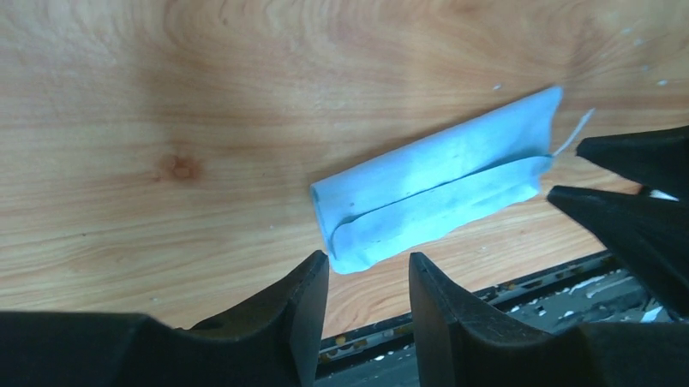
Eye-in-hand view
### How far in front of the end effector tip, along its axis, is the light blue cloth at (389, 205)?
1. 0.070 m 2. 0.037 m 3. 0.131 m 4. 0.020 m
2.

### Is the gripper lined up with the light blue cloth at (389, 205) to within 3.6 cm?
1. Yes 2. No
1.

